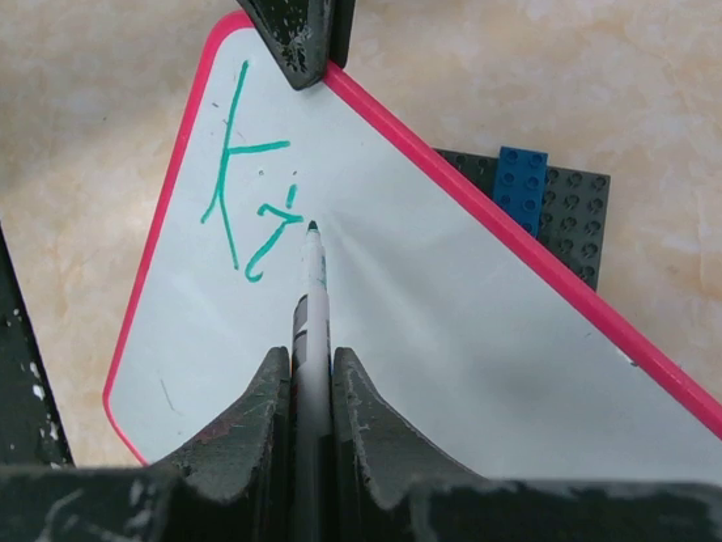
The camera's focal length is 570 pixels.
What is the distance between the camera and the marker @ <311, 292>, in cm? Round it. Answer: 15 cm
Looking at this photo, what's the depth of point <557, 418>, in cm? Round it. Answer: 17 cm
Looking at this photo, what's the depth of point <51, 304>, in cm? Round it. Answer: 41 cm
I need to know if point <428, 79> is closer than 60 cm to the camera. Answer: Yes
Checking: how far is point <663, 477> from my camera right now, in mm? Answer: 164 mm
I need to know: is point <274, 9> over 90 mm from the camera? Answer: Yes
